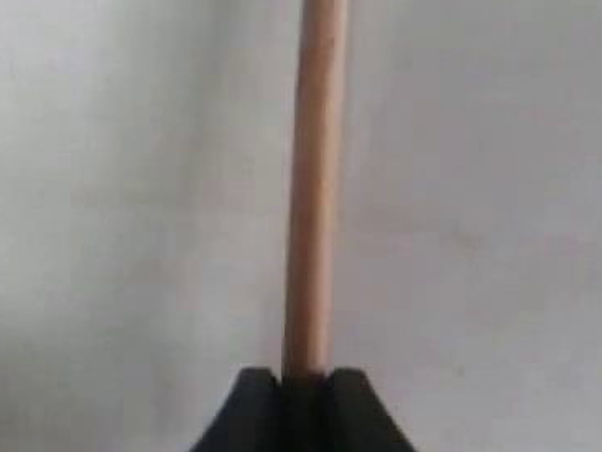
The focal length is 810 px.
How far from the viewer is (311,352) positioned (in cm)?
12.3

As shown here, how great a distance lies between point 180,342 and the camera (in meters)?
0.127

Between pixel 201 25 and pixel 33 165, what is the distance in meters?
0.031

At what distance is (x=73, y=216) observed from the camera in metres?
0.118

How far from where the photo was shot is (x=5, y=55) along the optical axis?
0.109 meters

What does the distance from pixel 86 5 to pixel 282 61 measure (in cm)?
2.7

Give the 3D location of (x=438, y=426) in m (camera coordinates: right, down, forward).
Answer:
(0.023, 0.034, 0.137)

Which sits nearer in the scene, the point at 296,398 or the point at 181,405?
the point at 296,398

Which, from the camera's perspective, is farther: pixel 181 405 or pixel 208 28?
pixel 181 405

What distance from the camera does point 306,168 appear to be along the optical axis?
0.381ft

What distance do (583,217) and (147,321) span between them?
0.069m

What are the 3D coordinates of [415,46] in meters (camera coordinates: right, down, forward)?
(0.016, -0.025, 0.113)

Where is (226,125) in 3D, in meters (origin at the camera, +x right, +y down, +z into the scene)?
(-0.011, -0.014, 0.115)

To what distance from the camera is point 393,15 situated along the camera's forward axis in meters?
0.111

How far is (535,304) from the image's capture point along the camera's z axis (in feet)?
0.425

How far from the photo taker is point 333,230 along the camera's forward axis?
12.1 cm

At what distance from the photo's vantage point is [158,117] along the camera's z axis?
4.48 inches

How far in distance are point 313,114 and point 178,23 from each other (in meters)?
0.022
